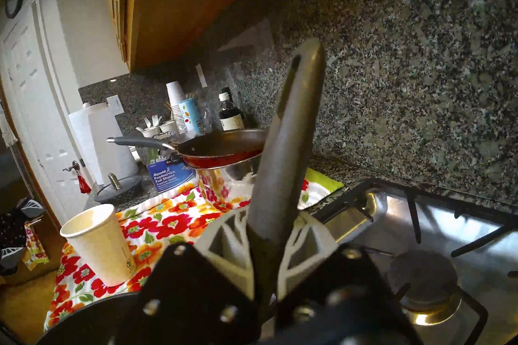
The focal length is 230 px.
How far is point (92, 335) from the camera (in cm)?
11.9
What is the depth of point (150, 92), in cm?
138.1
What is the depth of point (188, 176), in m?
0.592
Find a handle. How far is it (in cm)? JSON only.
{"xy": [288, 147], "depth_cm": 9.5}
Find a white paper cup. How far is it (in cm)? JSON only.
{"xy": [94, 233], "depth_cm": 27.1}
